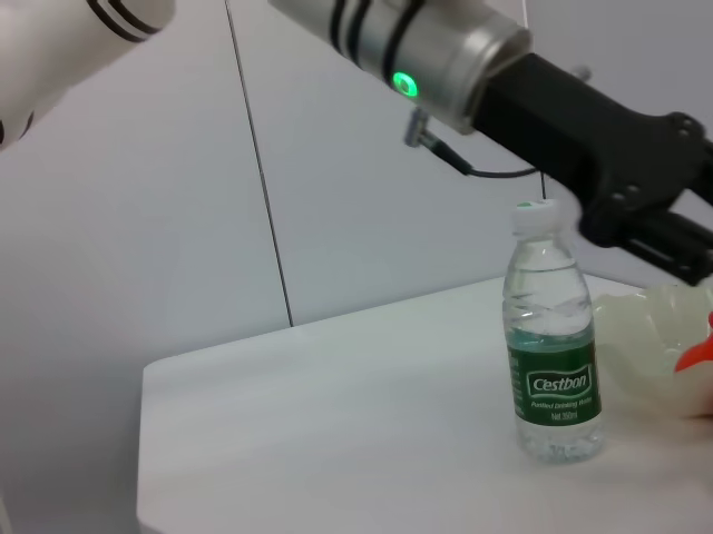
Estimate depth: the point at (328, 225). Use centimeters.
Roughly 91.2 centimeters.
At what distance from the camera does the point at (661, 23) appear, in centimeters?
Roughly 71.1 centimeters.
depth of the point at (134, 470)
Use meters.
Roughly 0.882 meters.
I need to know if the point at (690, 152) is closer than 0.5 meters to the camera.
Yes.
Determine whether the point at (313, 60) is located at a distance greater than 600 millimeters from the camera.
Yes.
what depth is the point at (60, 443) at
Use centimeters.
Roughly 85.5 centimeters.
